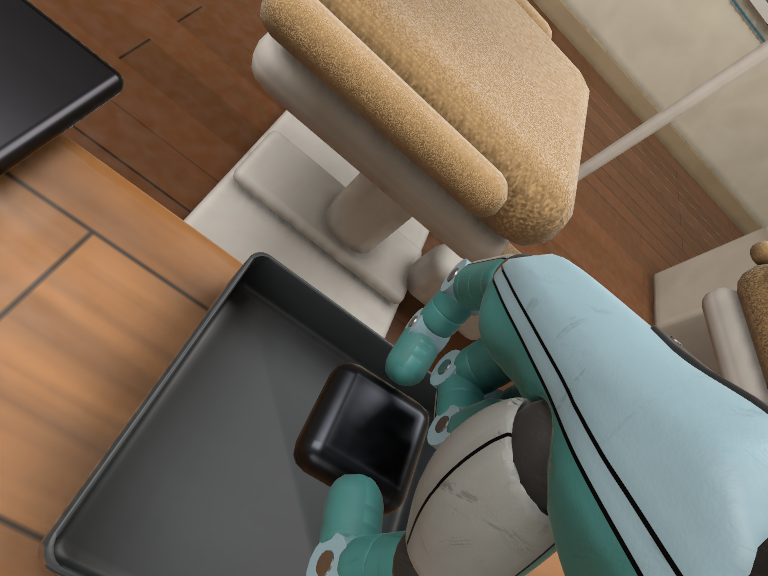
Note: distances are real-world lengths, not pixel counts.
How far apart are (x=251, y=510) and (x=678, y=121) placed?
455.9 centimetres

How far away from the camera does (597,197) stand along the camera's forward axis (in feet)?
9.47

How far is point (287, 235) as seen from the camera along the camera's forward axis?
1431 mm

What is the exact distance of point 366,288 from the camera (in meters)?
1.52

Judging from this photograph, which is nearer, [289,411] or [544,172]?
[289,411]

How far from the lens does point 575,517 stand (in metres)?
0.08

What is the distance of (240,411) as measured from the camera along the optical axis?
0.30 metres

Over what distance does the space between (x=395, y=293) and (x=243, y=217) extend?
1.621 feet

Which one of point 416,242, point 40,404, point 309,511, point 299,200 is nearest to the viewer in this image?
point 40,404

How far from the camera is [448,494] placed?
0.327 ft

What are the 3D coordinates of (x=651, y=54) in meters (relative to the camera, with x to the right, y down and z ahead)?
(1.949, -1.701, 3.633)

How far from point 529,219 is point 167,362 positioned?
0.78 metres

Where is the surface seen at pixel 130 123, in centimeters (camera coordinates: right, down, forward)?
(-68.2, -44.2, 134.1)

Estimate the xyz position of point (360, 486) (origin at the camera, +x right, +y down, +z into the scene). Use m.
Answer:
(-0.007, 0.061, 0.154)

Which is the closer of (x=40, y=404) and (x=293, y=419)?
(x=40, y=404)

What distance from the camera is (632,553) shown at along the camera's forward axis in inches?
2.63

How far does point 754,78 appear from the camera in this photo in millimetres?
3532

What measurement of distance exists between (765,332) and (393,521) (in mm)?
1754

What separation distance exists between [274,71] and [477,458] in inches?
37.53

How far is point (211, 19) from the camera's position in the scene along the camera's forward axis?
1.67 meters

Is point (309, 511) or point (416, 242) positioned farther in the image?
point (416, 242)

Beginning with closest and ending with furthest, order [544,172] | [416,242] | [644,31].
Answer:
[544,172] < [416,242] < [644,31]

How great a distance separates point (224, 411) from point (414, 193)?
78.5cm
